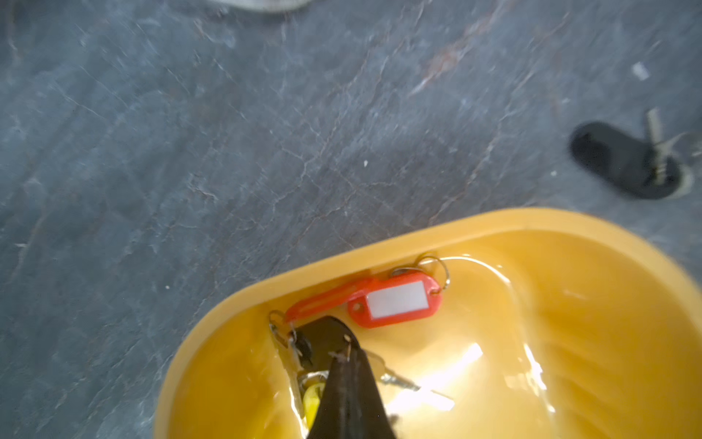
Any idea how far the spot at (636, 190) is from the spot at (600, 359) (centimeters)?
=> about 8.2 centimeters
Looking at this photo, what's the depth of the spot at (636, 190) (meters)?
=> about 0.120 meters
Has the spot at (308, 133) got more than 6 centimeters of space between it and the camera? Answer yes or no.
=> yes
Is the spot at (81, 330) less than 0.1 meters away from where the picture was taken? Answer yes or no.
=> no
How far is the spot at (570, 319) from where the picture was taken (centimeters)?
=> about 10.3 centimeters
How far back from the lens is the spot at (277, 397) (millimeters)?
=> about 130 millimeters
